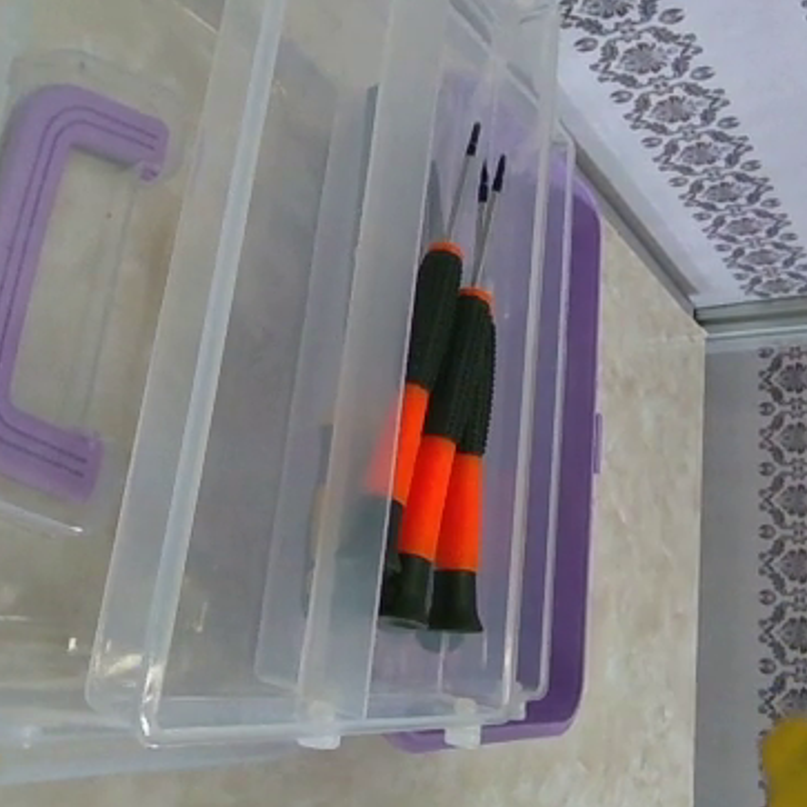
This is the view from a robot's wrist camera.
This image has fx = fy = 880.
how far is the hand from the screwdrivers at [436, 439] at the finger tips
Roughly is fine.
It measures 14 centimeters.
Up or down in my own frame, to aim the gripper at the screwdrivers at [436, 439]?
Go down.
